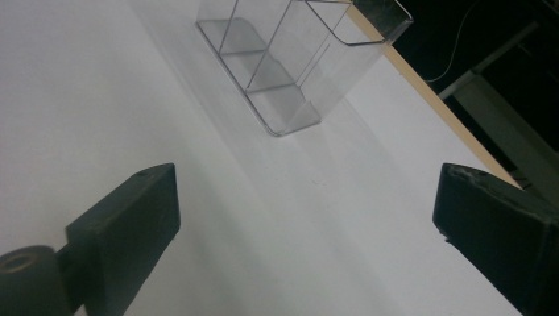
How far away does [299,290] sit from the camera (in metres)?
0.158

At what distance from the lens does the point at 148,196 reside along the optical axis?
7.5 cm

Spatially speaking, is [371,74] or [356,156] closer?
[356,156]

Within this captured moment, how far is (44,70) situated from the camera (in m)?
0.159

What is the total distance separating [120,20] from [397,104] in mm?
270

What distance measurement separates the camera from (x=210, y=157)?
0.581 feet

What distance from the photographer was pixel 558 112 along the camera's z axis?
1.109 m

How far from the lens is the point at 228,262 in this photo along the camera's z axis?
14.9 centimetres

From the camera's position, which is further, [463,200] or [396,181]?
[396,181]

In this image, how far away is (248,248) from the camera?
15.8cm

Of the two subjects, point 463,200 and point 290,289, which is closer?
point 463,200

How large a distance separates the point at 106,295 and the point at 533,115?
1.554 m

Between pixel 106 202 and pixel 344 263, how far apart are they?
149 millimetres

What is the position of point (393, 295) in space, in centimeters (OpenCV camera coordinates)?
(7.3, 8.9, 18.3)

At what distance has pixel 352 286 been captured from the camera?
17.3 centimetres

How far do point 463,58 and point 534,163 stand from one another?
54.1 cm

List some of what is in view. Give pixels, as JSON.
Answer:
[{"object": "clear plastic organizer", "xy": [297, 59]}]

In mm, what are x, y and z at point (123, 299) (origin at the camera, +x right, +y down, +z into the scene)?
(-36, 33, 65)
